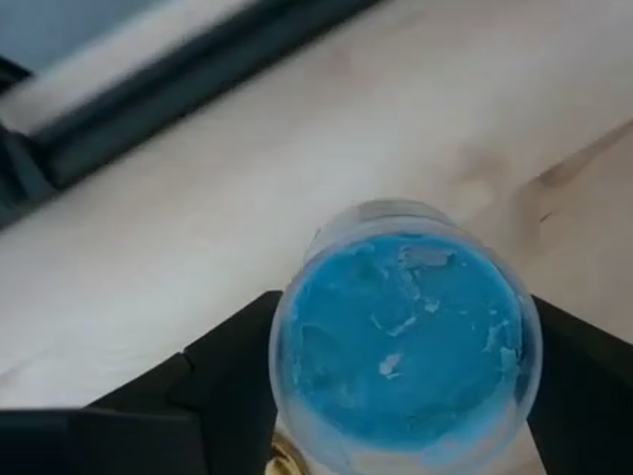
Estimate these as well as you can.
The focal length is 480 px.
Which one's further back, the point at (367,261) or the point at (173,247)? the point at (173,247)
Quick one: depth of the point at (225,187)? 19.4 cm
Camera-to-point at (626,273) range? 19.0 cm
Find the depth of the point at (250,58). 18.5 cm
Tell me the distance from the camera to the point at (232,218). 19.4 cm
How far away does the point at (518,310) sit from the point where this was shot? 8.6 cm
How far is the point at (232,218) away from the point at (626,273)? 16.4 cm
Not the pixel distance, the real one: how far is the point at (173,247) from the point at (250,58)? 7.9 cm
